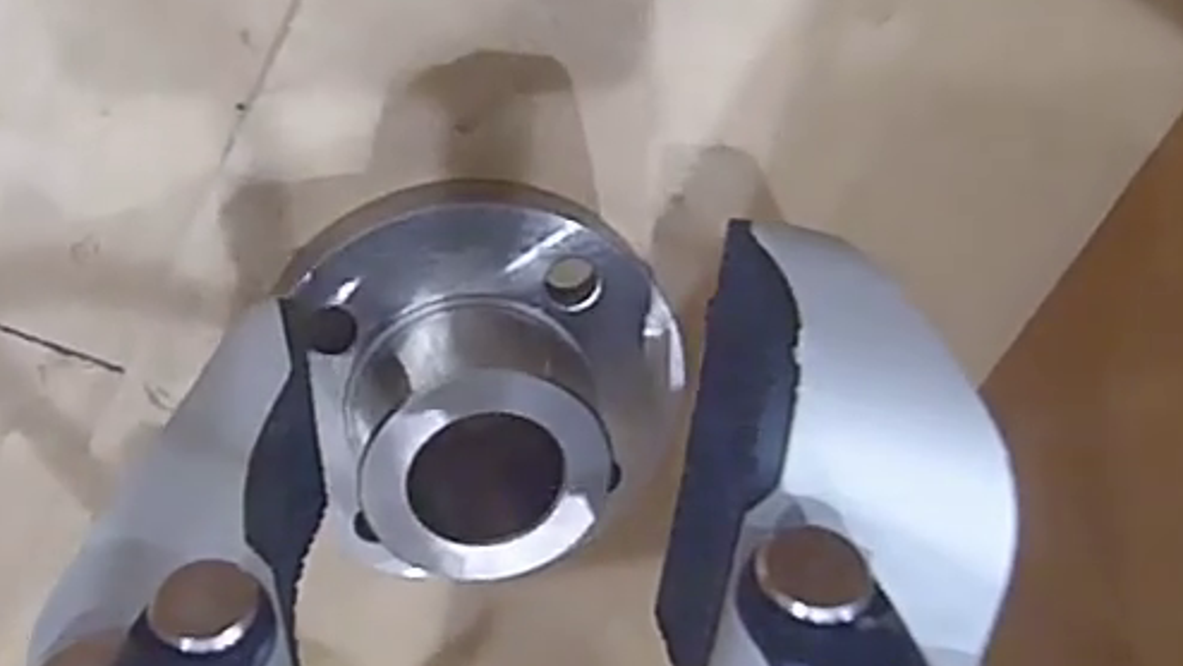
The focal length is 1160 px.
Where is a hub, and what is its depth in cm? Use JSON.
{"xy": [468, 485], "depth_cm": 13.2}
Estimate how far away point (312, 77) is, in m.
0.132
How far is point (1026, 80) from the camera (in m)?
0.145
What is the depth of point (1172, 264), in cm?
14.4
